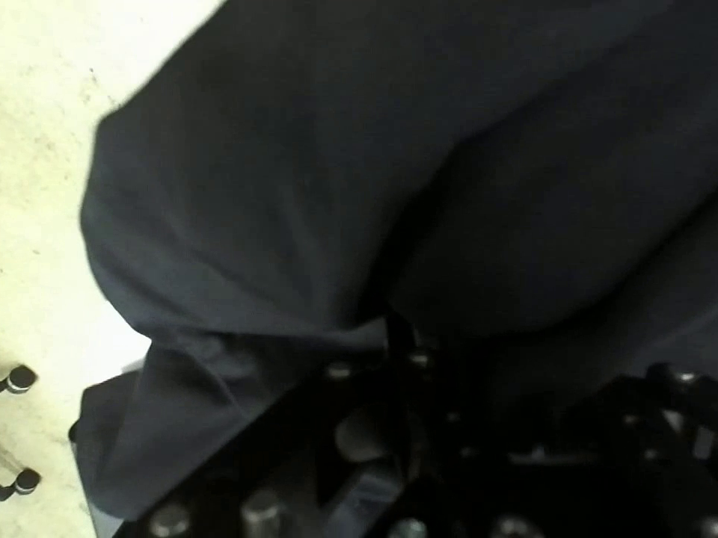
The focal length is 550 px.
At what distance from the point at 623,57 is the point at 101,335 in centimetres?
154.9

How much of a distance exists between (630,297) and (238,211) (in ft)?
0.314

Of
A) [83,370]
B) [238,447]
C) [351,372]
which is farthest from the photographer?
[83,370]

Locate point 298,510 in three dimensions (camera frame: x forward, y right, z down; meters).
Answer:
(0.095, -0.011, 0.042)

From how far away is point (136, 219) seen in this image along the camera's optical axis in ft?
0.504

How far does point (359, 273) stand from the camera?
13.6cm

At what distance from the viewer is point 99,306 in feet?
4.649

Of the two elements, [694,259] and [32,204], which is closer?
[694,259]

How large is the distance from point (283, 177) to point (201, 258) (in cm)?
3.4

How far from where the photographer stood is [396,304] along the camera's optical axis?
0.463 ft

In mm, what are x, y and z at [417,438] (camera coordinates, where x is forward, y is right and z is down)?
(106, 11, 33)

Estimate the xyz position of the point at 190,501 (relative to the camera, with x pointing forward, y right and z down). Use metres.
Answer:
(0.084, -0.026, 0.036)

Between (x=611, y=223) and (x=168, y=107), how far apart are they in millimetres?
110

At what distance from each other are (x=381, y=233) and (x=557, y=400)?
0.055m

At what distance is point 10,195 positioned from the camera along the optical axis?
4.337ft

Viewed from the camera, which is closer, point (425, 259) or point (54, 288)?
point (425, 259)

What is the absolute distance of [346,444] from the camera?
4.51 inches

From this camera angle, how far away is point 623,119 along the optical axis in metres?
0.119

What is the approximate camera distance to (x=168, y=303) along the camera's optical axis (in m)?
0.159

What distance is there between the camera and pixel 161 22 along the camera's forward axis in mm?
1036

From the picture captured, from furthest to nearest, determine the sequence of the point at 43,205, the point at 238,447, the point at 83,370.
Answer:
the point at 83,370 → the point at 43,205 → the point at 238,447

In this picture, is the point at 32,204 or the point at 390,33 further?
the point at 32,204

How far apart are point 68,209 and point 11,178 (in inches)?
5.92
